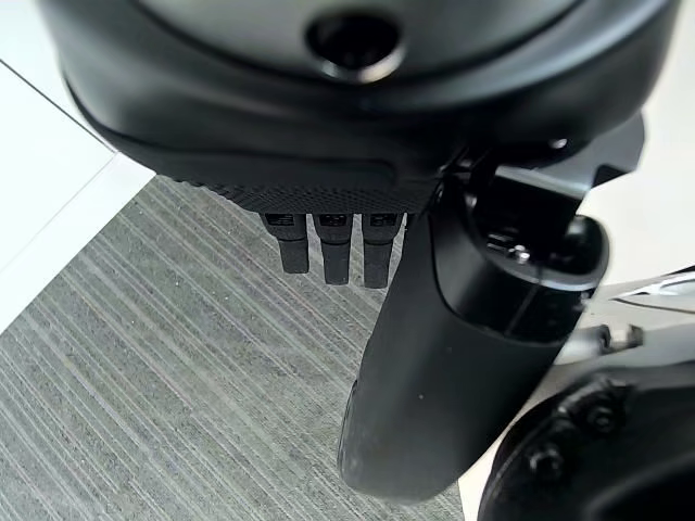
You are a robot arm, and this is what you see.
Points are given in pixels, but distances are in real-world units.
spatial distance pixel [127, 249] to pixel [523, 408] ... 77.4 cm.
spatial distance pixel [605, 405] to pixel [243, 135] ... 8.4 cm.
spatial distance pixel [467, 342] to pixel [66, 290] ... 84.0 cm.
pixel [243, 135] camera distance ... 5.4 cm.
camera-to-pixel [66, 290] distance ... 64.5 cm.
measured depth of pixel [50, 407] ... 60.5 cm.
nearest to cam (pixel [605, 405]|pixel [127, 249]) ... Pixel [605, 405].
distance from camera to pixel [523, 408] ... 7.5 cm.
